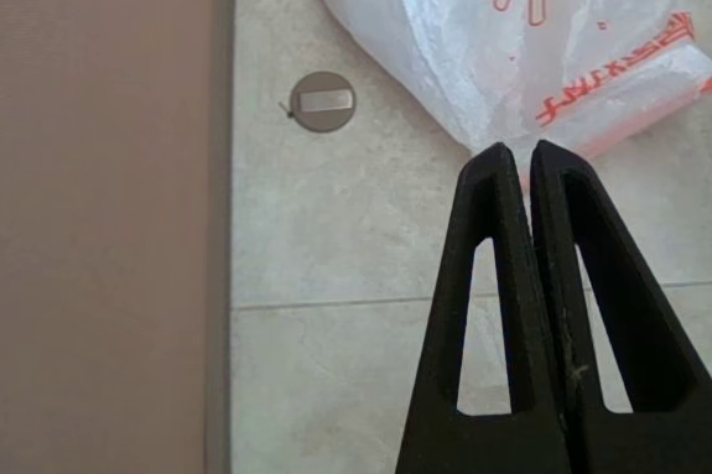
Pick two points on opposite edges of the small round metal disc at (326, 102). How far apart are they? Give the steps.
Physical size ≈ 5.8 cm
Endpoints: (290, 102), (354, 102)
Size in pixels = 354 - 290 = 64 px
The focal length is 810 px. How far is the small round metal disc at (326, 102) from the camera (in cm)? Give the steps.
Distance = focal length * physical size / size in pixels = 810 * 5.8 / 64 = 73.4 cm
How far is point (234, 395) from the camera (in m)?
0.638
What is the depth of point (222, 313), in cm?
63.3
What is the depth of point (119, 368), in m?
0.455
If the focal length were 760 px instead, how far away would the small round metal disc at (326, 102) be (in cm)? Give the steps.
Distance = focal length * physical size / size in pixels = 760 * 5.8 / 64 = 68.9 cm
